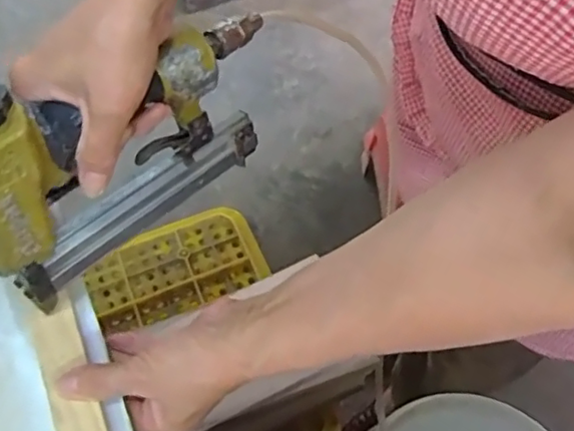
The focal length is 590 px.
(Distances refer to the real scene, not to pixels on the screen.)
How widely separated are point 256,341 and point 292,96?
4.113ft

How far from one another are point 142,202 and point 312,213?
0.896m

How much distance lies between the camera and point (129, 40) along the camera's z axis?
1.058 ft

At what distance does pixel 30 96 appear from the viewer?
0.333 metres

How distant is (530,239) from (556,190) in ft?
0.075

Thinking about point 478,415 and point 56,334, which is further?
point 478,415

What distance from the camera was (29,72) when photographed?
333 millimetres

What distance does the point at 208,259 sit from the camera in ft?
2.955

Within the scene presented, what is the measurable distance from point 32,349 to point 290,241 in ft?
2.866

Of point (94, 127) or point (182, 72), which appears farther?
point (182, 72)

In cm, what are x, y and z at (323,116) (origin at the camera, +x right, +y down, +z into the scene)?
(9.1, -25.2, 150.2)

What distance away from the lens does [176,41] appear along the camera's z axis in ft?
1.234

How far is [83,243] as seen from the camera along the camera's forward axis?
40.0 centimetres

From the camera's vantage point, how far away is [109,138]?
34.4cm

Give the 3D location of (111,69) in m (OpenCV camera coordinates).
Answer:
(-0.096, -0.080, 0.320)

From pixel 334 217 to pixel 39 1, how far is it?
3.673 feet

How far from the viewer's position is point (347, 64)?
5.223 ft

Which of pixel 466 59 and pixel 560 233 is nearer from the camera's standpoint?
pixel 560 233

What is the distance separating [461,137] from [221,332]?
236mm

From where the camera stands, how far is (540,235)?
247 millimetres

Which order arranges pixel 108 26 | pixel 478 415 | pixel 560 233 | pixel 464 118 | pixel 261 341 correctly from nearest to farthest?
pixel 560 233, pixel 108 26, pixel 261 341, pixel 464 118, pixel 478 415

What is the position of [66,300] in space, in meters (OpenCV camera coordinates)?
(-0.158, 0.060, 0.418)

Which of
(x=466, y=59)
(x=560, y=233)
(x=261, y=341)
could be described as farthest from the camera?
(x=466, y=59)
